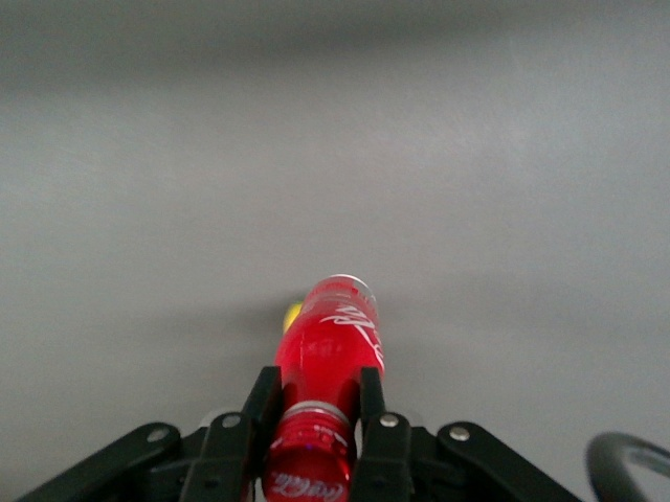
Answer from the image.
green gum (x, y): not in frame
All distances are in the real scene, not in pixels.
the spot at pixel (42, 473)–the spot at pixel (77, 351) distance: 16.1 cm
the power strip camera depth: power strip not found
coke bottle position in the image: (330, 346)
3D distance between the spot at pixel (405, 408) and the spot at pixel (192, 70): 42.4 cm
